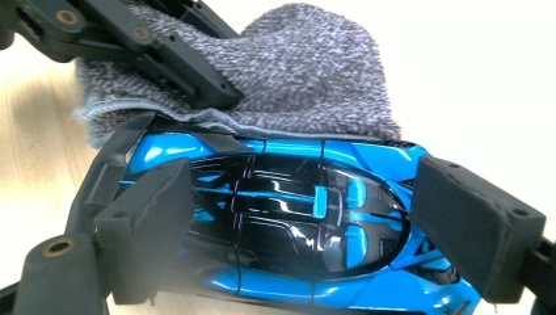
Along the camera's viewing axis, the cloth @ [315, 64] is 0.12 metres out.
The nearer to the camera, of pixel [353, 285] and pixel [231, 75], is pixel [353, 285].
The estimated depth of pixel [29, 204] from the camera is 0.14 metres.
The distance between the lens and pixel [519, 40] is 0.17 metres.
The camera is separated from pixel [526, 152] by 0.13 metres.
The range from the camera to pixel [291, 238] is 0.09 metres.
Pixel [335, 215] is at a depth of 0.09 metres.
